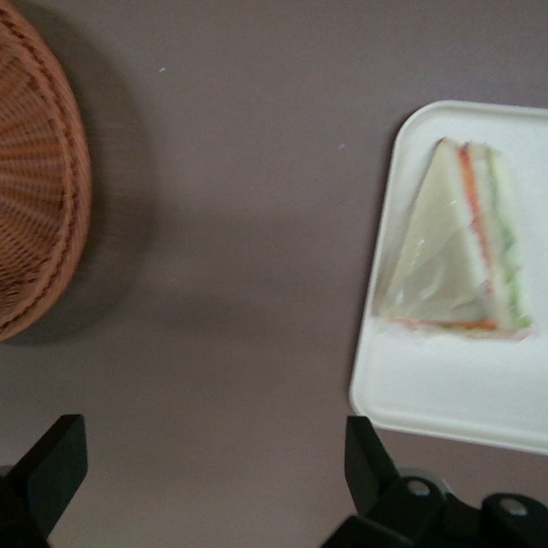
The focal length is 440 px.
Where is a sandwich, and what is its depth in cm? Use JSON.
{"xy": [458, 276], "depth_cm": 32.9}
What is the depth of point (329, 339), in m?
0.378
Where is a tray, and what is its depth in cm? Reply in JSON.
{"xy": [537, 394], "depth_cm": 36.3}
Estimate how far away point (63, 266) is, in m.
0.332
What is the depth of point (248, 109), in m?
0.340
